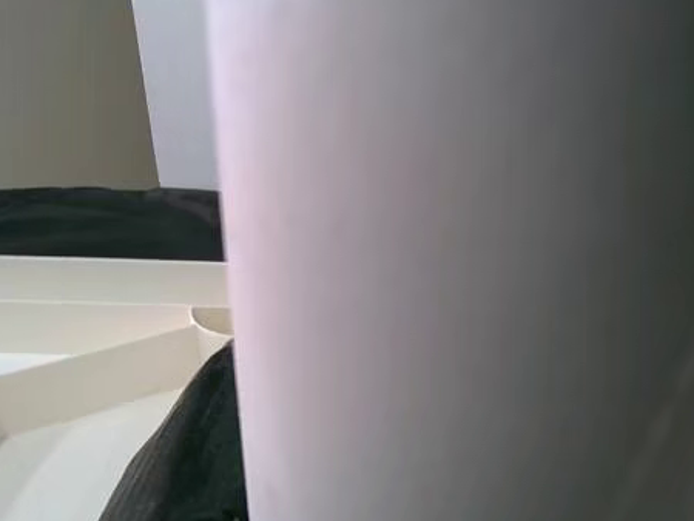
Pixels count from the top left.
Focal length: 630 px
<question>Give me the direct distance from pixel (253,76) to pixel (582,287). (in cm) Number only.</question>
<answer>3.2</answer>
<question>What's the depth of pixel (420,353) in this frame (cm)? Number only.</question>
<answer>5.1</answer>
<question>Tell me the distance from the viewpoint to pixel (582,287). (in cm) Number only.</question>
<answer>4.7</answer>
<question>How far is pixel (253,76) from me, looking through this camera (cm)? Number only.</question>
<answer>5.3</answer>
